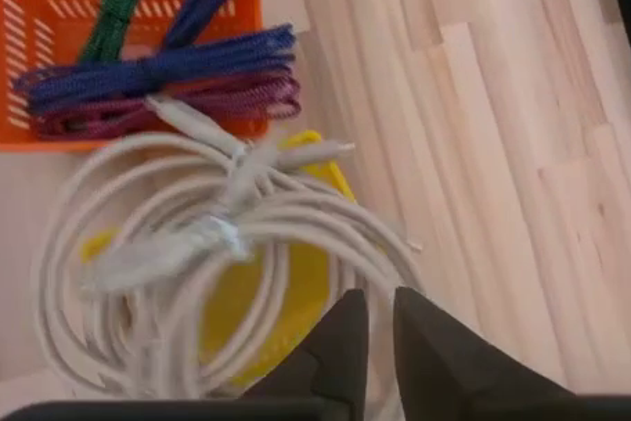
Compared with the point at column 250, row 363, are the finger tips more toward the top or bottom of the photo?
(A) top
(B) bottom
(A) top
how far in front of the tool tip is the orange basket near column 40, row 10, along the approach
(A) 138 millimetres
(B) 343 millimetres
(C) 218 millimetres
(C) 218 millimetres
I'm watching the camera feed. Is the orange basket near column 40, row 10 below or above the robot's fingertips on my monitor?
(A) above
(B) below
(A) above
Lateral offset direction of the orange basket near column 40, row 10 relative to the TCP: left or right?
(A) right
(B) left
(B) left
